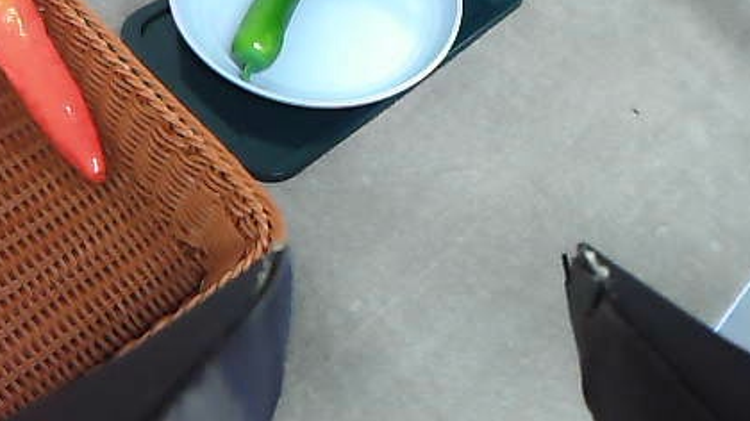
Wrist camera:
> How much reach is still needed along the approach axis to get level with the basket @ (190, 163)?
0.290 metres
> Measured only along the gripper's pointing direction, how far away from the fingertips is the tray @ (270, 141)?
0.359 metres
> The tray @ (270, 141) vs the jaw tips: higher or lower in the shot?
higher
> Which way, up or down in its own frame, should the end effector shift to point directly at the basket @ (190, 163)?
down
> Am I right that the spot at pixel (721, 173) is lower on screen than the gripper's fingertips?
no
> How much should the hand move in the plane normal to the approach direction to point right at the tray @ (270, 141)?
left 0.103 metres; down 0.127 metres
